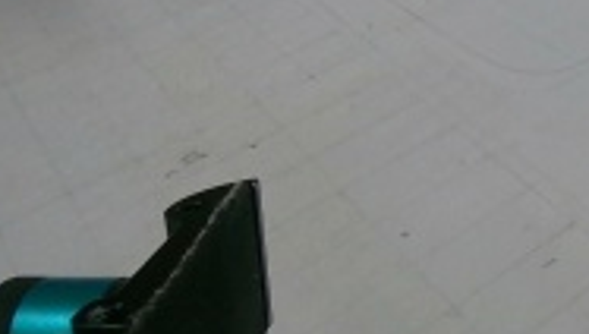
* **pixel (x=568, y=1) depth from viewpoint:** 0.278 metres
* **viewer distance to pixel (x=159, y=118):** 0.269 metres
* **camera proximity pixel (x=281, y=74) vs pixel (x=325, y=159):** pixel (x=325, y=159)
